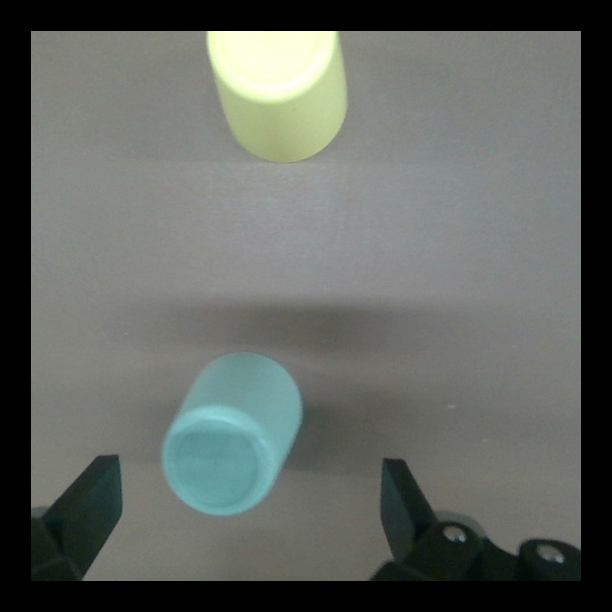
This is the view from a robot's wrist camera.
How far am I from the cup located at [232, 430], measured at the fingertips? Roughly 4.6 cm.
